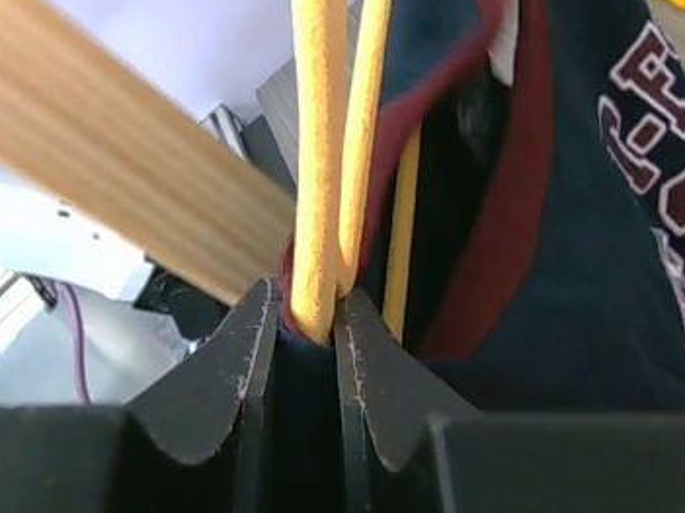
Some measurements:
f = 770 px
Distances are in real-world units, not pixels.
- measured distance the spot at (96, 104) to the spot at (451, 295): 128 mm
- Distance (the spot at (71, 102), the spot at (445, 402)): 178 mm
- the spot at (451, 295) or the spot at (94, 355) nearer camera: the spot at (451, 295)
- farther from camera (the spot at (445, 402) vs the spot at (416, 2)): the spot at (416, 2)
- proximity winner the spot at (527, 100) vs the spot at (71, 102): the spot at (527, 100)
